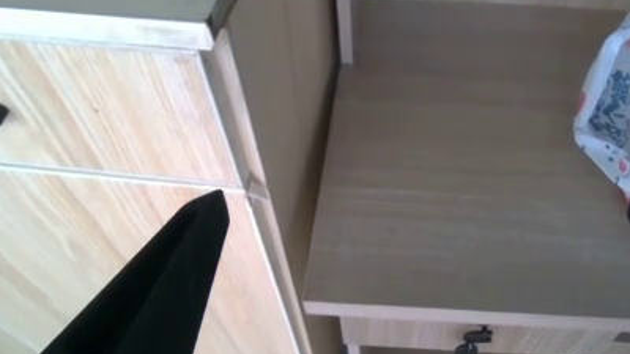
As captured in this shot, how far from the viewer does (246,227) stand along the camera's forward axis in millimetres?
461

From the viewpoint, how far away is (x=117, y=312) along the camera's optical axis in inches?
3.66

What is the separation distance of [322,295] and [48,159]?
0.818 feet

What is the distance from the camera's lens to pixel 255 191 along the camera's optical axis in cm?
42.9

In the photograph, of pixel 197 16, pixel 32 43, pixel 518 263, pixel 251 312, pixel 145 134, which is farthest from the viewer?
pixel 251 312

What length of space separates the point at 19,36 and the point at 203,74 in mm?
109

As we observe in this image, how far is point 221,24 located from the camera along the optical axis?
31.5 centimetres

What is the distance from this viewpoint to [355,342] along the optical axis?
0.59 metres

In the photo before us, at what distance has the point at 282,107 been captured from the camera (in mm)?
464

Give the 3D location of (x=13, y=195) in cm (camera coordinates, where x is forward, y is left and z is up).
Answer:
(49.0, 26.2, -1.8)

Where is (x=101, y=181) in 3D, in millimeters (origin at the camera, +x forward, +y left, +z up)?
(446, 171, -5)

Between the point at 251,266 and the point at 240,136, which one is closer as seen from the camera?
the point at 240,136

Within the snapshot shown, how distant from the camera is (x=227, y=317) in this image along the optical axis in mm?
642

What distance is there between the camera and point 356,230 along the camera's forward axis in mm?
519

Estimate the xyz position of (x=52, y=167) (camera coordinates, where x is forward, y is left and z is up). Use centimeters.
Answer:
(44.5, 20.8, 0.6)

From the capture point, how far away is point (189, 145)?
387 mm

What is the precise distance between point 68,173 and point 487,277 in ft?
1.22

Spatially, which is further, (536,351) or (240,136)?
(536,351)

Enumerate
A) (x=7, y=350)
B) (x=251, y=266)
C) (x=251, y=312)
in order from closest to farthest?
1. (x=251, y=266)
2. (x=251, y=312)
3. (x=7, y=350)

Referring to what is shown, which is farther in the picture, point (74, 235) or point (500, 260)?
point (74, 235)

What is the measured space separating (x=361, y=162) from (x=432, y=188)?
3.24 inches

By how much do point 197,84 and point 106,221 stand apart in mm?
223

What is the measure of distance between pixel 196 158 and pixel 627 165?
38.0 centimetres
